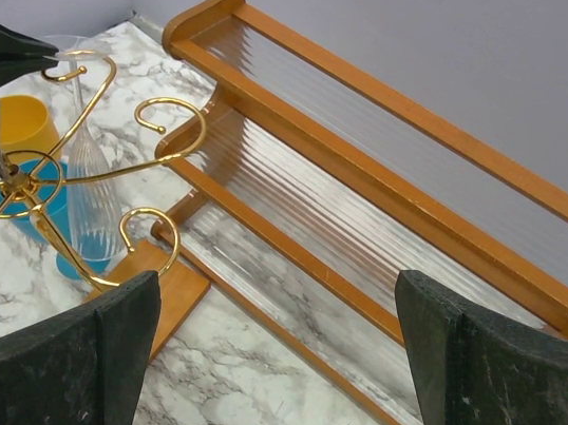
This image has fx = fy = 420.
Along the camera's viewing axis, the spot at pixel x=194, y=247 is 0.62 m out.
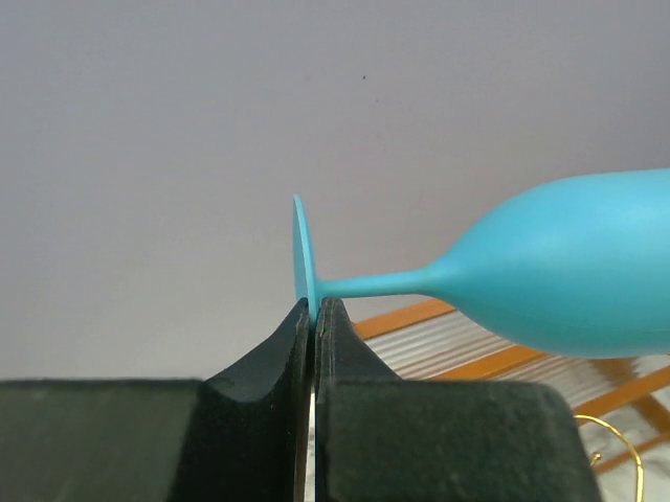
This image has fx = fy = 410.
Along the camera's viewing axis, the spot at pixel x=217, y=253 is 0.51 m out.
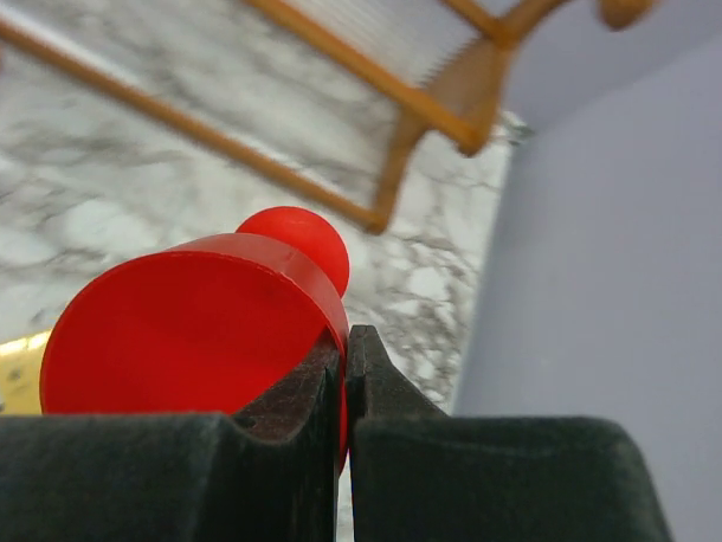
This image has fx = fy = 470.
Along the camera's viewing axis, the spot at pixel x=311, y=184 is 0.46 m out.
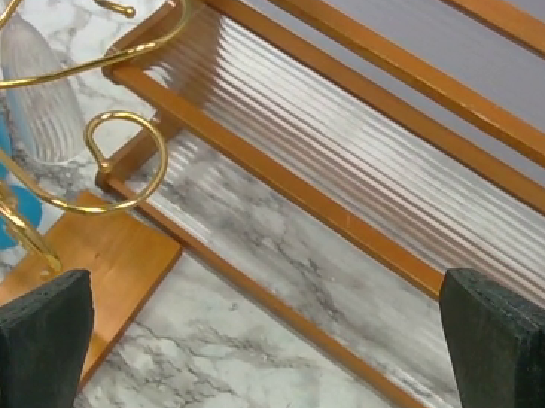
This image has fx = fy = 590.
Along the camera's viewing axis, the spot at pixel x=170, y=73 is 0.59 m out.
